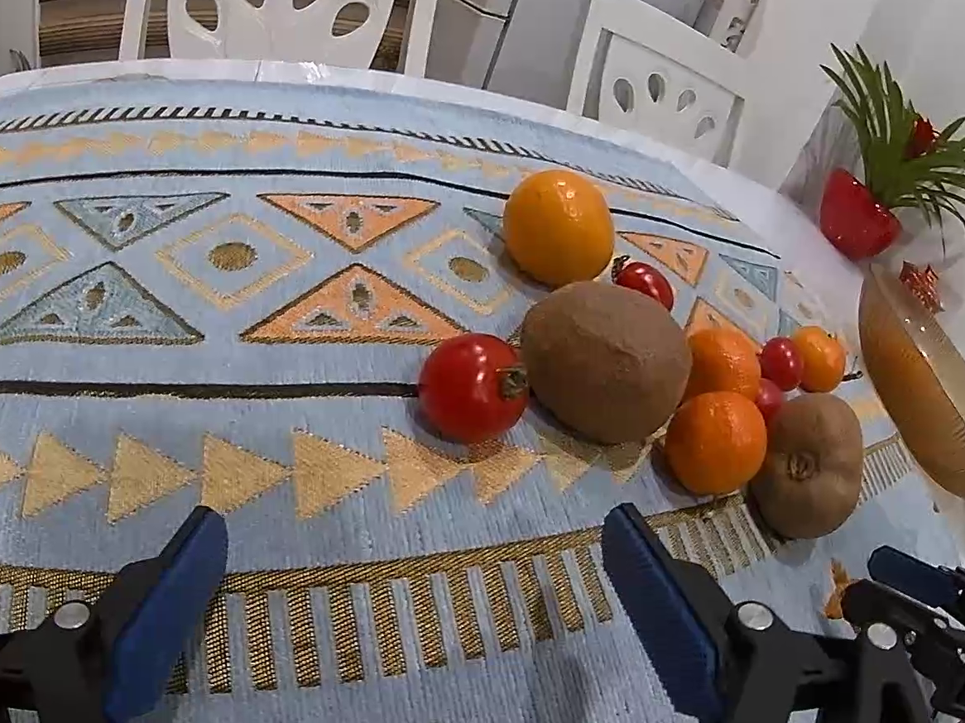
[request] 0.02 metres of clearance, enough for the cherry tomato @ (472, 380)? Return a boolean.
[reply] False
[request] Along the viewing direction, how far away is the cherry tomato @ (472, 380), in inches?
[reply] I'd say 5.7 inches.
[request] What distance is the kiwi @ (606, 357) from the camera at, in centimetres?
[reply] Close to 15.4 centimetres.
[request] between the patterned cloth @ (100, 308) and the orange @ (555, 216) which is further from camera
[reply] The orange is farther.
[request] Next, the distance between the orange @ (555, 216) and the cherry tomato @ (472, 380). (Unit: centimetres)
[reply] About 10.0 centimetres.
